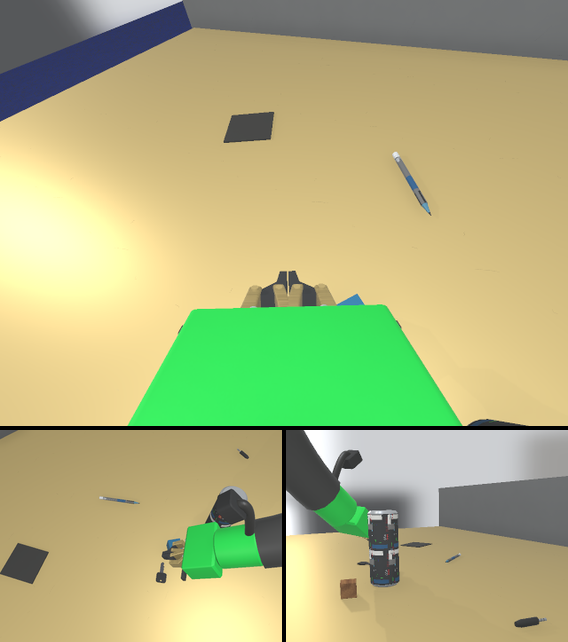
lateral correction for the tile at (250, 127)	left 6 centimetres
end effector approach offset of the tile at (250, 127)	27 centimetres
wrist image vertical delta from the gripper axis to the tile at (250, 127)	up 12 centimetres
